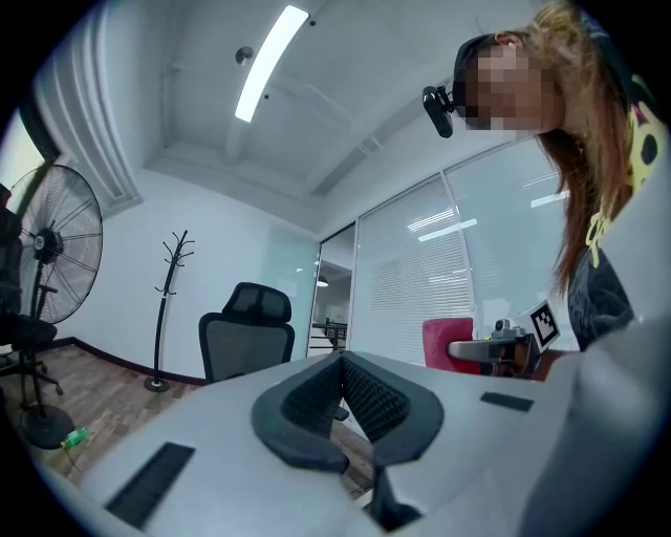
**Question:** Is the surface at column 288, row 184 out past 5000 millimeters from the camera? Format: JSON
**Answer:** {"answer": false}

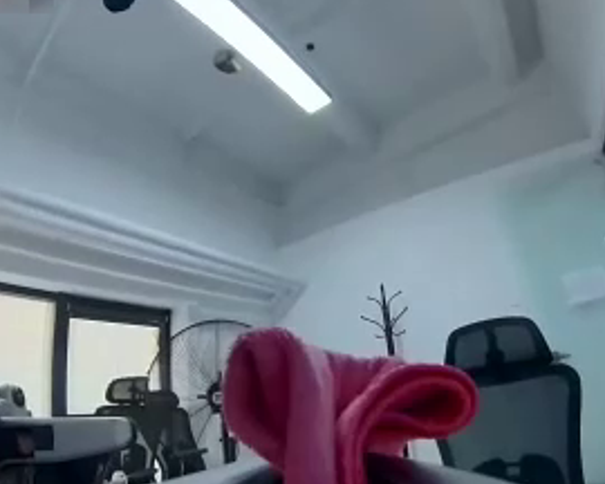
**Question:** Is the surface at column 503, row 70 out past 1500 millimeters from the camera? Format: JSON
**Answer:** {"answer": true}

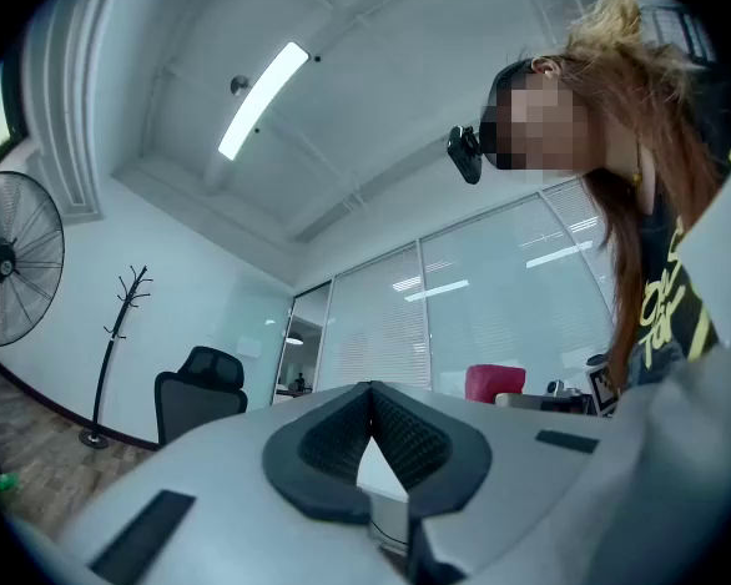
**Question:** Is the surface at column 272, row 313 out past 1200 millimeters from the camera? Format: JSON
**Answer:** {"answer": true}

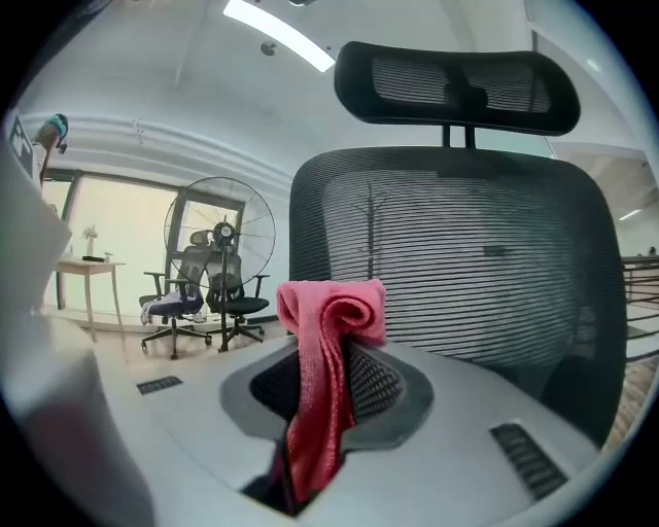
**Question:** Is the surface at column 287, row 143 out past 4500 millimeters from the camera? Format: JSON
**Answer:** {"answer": false}

